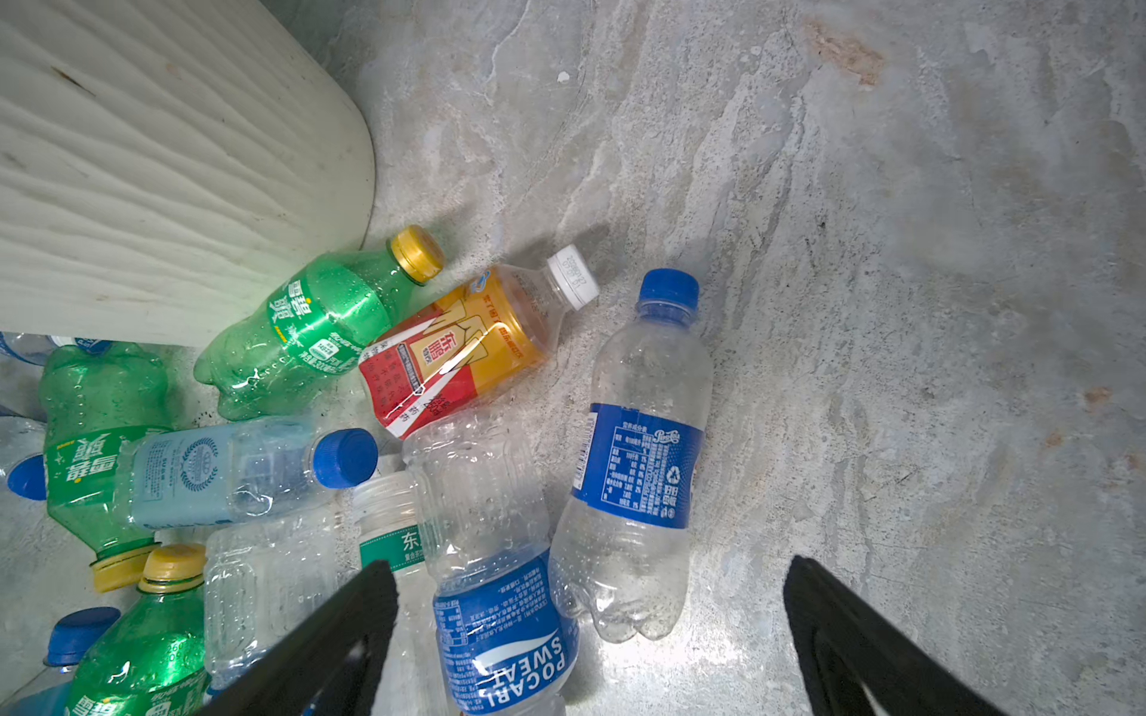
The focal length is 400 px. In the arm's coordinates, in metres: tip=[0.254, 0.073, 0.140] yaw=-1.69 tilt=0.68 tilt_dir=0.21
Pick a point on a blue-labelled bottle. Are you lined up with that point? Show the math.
Blue-labelled bottle: pixel (618, 562)
Going straight down, the gripper lands at: (630, 514)
Error right in the picture ≈ -0.004 m
Error up in the picture ≈ -0.018 m
Picture right, in the arm's axes = (cos(yaw), sin(yaw)) = (cos(-1.69), sin(-1.69)) = (-0.119, -0.993)
Picture up, in the arm's axes = (-sin(yaw), cos(yaw)) = (0.993, -0.119)
Move = error right * picture right + error up * picture up = -0.004 * (-0.119, -0.993) + (-0.018) * (0.993, -0.119) = (-0.017, 0.006) m
New position = tip + move = (0.254, 0.073) + (-0.017, 0.006) = (0.237, 0.079) m
Distance to move = sqrt((-0.017)^2 + 0.006^2) = 0.018 m
Lined up (within 0.02 m)? 0.018 < 0.02, so yes
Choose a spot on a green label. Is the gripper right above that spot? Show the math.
Green label: pixel (304, 326)
Going straight down, the gripper lands at: (630, 514)
Error right in the picture ≈ -0.181 m
Error up in the picture ≈ 0.085 m
Picture right, in the arm's axes = (cos(yaw), sin(yaw)) = (cos(-1.69), sin(-1.69)) = (-0.119, -0.993)
Picture up, in the arm's axes = (-sin(yaw), cos(yaw)) = (0.993, -0.119)
Move = error right * picture right + error up * picture up = -0.181 * (-0.119, -0.993) + 0.085 * (0.993, -0.119) = (0.106, 0.170) m
New position = tip + move = (0.254, 0.073) + (0.106, 0.170) = (0.360, 0.243) m
Distance to move = sqrt(0.106^2 + 0.170^2) = 0.200 m
Lined up (within 0.02 m)? 0.200 >= 0.02, so no
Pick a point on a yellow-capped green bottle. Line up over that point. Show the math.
Yellow-capped green bottle: pixel (268, 364)
Going straight down, the gripper lands at: (630, 514)
Error right in the picture ≈ -0.210 m
Error up in the picture ≈ 0.066 m
Picture right, in the arm's axes = (cos(yaw), sin(yaw)) = (cos(-1.69), sin(-1.69)) = (-0.119, -0.993)
Picture up, in the arm's axes = (-sin(yaw), cos(yaw)) = (0.993, -0.119)
Move = error right * picture right + error up * picture up = -0.210 * (-0.119, -0.993) + 0.066 * (0.993, -0.119) = (0.091, 0.201) m
New position = tip + move = (0.254, 0.073) + (0.091, 0.201) = (0.345, 0.274) m
Distance to move = sqrt(0.091^2 + 0.201^2) = 0.221 m
Lined up already (within 0.02 m)? 0.221 >= 0.02, so no
